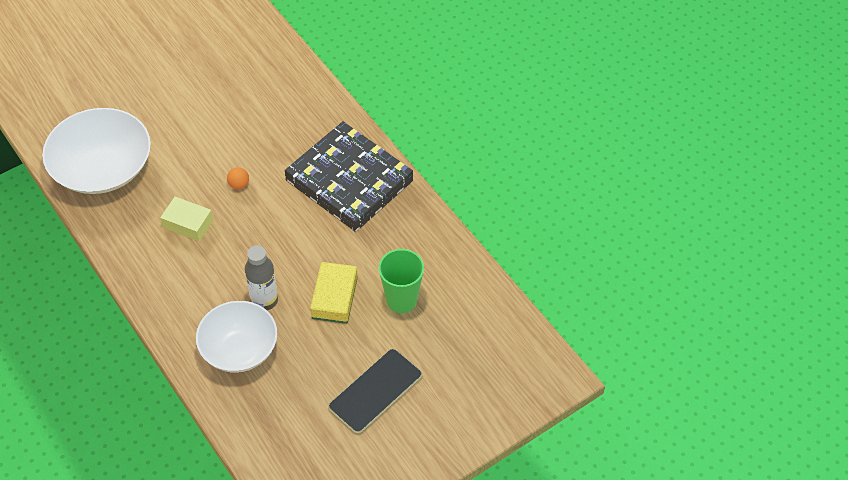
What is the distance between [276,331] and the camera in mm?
2187

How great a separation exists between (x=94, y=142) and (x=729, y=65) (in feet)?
6.292

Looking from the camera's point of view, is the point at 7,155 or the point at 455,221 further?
the point at 7,155

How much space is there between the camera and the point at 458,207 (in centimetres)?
339.6

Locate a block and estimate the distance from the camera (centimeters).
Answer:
(186, 218), 233.4 centimeters

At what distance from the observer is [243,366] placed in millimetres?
2193

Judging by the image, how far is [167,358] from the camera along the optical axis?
2209 millimetres

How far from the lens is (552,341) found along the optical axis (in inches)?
87.93

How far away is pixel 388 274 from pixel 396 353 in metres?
0.135

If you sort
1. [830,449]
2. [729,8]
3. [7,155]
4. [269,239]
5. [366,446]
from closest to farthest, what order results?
[366,446] → [269,239] → [830,449] → [7,155] → [729,8]

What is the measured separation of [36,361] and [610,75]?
1681 millimetres

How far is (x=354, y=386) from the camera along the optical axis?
2.173 m

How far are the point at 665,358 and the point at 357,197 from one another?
110.6 centimetres

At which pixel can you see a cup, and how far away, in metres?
[401,279], 2.271 metres

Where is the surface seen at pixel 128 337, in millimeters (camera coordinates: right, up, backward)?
(-702, -231, -3171)

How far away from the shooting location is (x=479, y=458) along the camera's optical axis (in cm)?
211.1

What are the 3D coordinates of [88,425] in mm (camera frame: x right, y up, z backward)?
(-763, -422, -3039)

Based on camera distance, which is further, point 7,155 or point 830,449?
point 7,155

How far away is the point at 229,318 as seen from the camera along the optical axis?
2.231m
